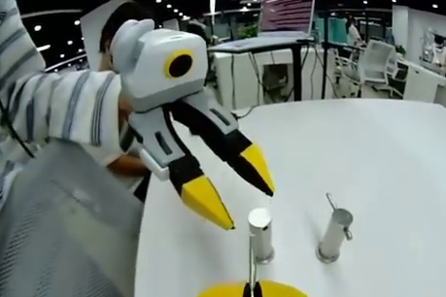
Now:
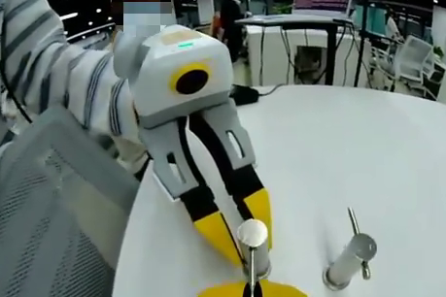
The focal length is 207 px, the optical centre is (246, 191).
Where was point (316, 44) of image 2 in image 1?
[282, 61]
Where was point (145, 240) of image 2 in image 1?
[156, 249]
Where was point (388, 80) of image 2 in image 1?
[354, 86]
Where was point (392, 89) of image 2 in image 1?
[358, 94]
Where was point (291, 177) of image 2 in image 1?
[276, 182]
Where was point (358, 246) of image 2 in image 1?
[338, 217]
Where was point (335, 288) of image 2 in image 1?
[328, 261]
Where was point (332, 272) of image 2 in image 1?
[323, 246]
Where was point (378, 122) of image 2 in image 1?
[345, 127]
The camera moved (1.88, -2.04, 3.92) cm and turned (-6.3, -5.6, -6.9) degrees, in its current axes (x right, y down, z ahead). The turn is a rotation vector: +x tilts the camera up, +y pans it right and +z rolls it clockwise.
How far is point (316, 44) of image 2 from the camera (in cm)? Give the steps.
Same point in image 1: (282, 61)
Lens distortion: too large to triangulate
Depth ≈ 146.0 cm
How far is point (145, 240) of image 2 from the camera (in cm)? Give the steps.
Same point in image 1: (156, 249)
Lens distortion: too large to triangulate
Depth ≈ 20.0 cm
